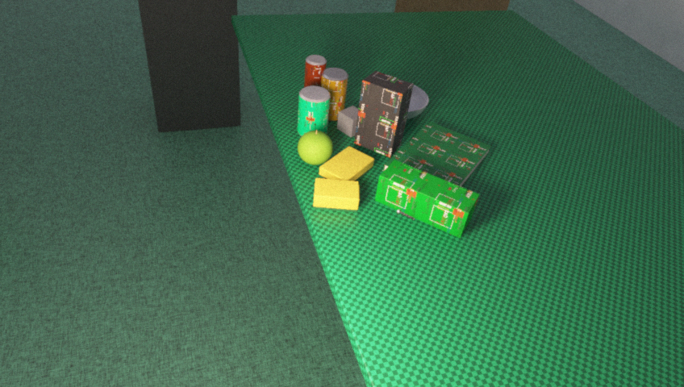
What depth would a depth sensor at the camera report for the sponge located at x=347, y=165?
about 1.13 m

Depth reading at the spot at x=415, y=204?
about 1.04 m

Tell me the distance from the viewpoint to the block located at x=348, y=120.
about 1.25 m

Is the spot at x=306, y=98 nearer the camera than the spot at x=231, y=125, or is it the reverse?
the spot at x=306, y=98

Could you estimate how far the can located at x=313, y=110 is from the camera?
about 1.19 m

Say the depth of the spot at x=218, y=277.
about 1.93 m

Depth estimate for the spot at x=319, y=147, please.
about 1.12 m

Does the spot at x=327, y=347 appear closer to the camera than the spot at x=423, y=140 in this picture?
no

